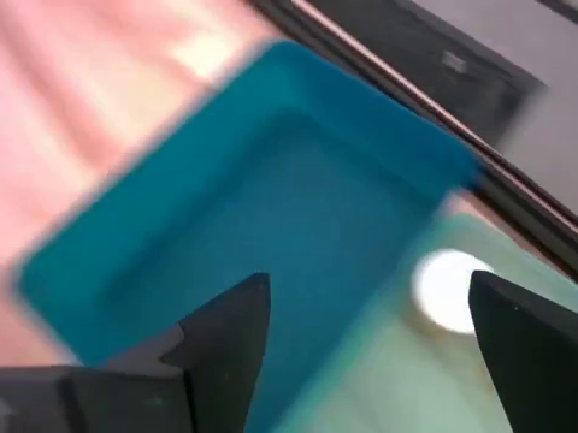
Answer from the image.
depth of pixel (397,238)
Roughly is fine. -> 30 centimeters.
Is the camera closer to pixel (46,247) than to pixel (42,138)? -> Yes.
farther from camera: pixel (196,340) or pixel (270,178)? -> Pixel (270,178).
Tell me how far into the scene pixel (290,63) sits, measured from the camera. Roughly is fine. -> 32 centimeters.
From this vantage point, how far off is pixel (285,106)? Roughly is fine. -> 35 centimeters.
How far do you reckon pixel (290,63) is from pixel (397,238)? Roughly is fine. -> 17 centimeters.
